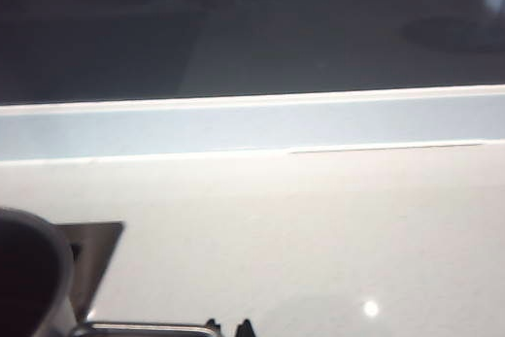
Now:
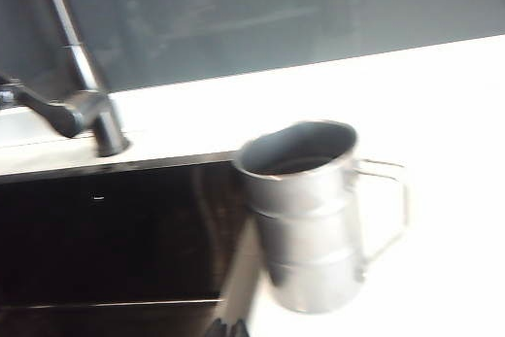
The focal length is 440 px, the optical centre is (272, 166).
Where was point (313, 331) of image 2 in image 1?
out of view
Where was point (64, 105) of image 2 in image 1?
out of view
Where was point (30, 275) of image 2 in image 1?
out of view
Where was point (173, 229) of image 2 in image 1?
out of view
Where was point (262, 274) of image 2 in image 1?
out of view
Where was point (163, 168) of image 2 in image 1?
out of view
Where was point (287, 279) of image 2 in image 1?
out of view
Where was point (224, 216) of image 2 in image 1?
hidden
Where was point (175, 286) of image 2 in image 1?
out of view
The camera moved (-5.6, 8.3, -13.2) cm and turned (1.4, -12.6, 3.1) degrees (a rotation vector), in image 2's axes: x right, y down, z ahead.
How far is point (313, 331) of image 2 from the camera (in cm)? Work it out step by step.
Match in image 1: out of view, so can't triangulate
Estimated depth ≈ 27.1 cm
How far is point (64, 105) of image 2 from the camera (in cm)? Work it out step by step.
Match in image 1: out of view, so can't triangulate
Estimated depth ≈ 50.0 cm
